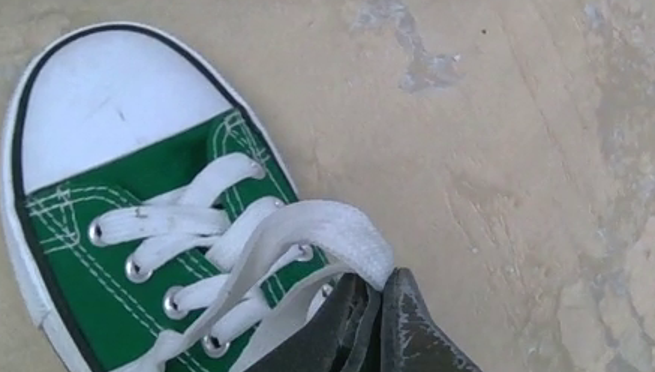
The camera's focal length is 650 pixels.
Q: Camera-wise, the point at 448,222 or the point at 570,50, which is closer?
A: the point at 448,222
Q: Tell me the distance between the camera and the point at 517,107.
A: 12.0 in
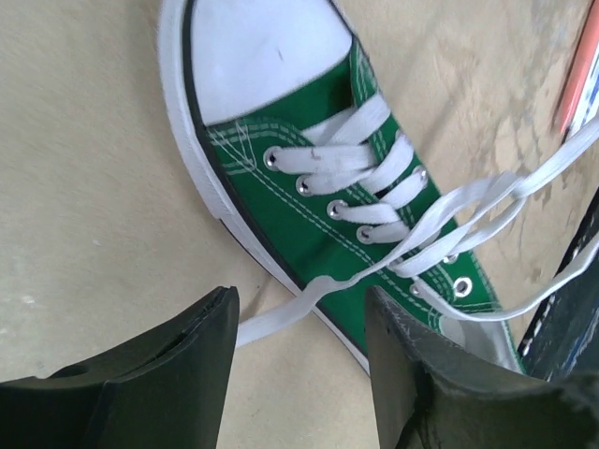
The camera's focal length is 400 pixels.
Q: Camera-wise, the point at 462,80 or the point at 33,56, which is closer?
A: the point at 33,56
Q: Tell me the distance between the camera and the point at 410,86.
A: 8.8 in
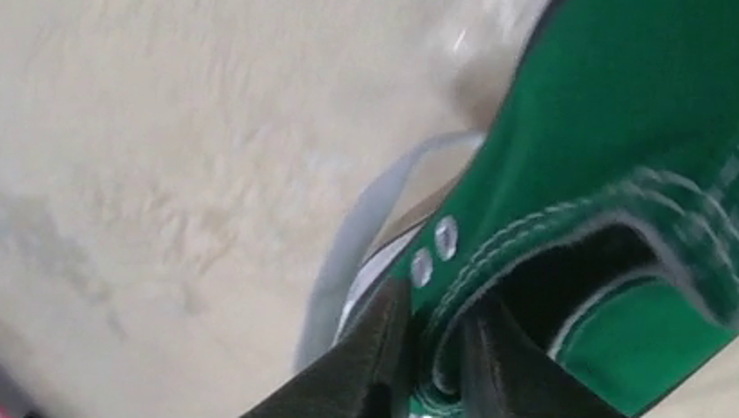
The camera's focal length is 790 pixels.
Q: Camera-wise, the point at 17,318 or the point at 325,364, which is closer?
A: the point at 325,364
Q: Tell me the distance between the camera and the point at 305,285.
A: 12.0 in
